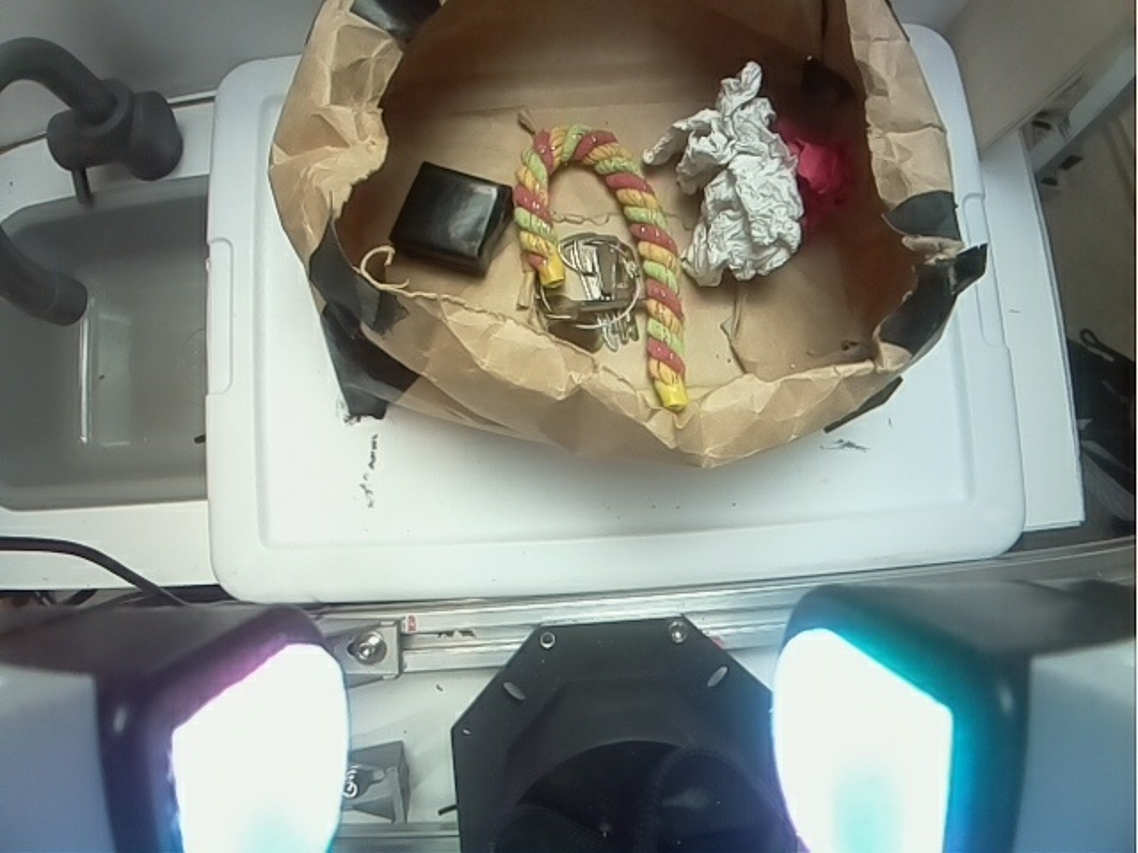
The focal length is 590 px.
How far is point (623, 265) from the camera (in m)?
0.29
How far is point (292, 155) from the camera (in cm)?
20.5
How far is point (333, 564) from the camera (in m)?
0.29
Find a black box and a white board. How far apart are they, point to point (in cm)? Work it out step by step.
Black box: pixel (452, 215), depth: about 27.7 cm
White board: pixel (621, 498), depth: about 28.7 cm
Difference in the image plane: about 15.8 cm
Depth difference = 28.7 - 27.7 = 1.0 cm
Total distance = sqrt(difference in the image plane^2 + depth difference^2) = sqrt(15.8^2 + 1.0^2) = 15.8 cm
